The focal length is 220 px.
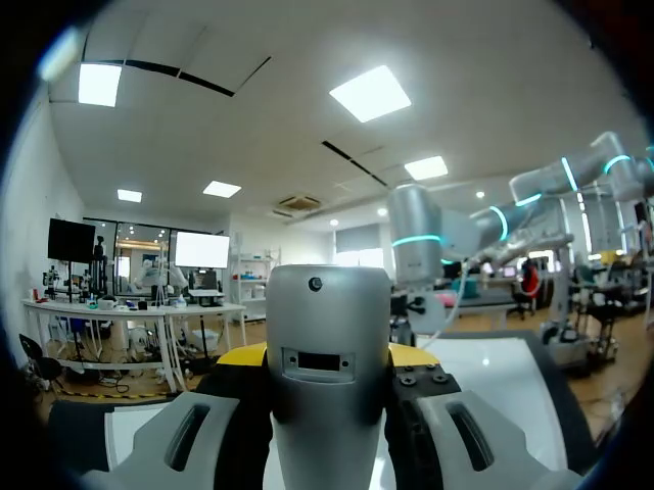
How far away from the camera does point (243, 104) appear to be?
5.302 ft

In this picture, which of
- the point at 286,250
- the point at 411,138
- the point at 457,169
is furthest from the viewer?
the point at 286,250

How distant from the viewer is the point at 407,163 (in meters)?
2.975

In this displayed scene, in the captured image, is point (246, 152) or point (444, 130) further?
point (246, 152)

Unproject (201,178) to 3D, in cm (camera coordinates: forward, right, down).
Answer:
(293.1, -212.7, -122.1)

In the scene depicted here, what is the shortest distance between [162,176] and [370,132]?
10.500 feet

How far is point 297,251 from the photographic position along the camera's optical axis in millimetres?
5963

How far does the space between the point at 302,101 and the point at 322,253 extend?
5015 mm

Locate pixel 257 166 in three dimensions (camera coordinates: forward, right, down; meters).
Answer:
(2.885, -1.105, -1.267)

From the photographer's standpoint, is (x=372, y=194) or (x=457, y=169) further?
(x=372, y=194)

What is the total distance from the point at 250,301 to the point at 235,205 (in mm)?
2162

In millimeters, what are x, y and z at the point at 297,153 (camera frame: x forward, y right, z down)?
(2662, -456, -1327)

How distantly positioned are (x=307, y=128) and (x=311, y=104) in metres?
0.389

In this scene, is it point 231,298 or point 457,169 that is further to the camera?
point 231,298

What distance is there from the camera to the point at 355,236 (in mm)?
5932

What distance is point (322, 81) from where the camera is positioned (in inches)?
57.38

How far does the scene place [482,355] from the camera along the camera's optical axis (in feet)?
1.432

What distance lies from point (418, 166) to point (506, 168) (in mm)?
1746

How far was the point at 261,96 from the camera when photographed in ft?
5.102

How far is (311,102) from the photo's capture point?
1.732 meters

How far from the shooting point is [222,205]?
4219 millimetres

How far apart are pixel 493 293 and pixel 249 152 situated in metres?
3.281

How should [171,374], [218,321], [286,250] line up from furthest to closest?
1. [286,250]
2. [218,321]
3. [171,374]
